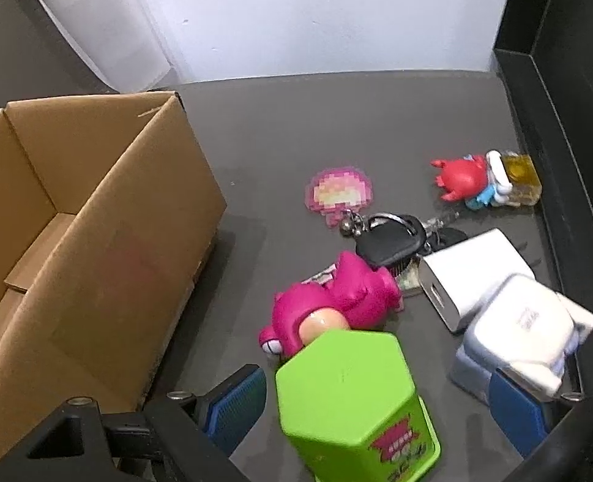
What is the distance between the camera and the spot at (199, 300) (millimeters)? 240
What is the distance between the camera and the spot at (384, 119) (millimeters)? 311
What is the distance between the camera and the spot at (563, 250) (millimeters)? 216
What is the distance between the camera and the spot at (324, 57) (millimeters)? 373
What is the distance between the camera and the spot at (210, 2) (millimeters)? 347
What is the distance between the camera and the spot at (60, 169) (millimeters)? 258
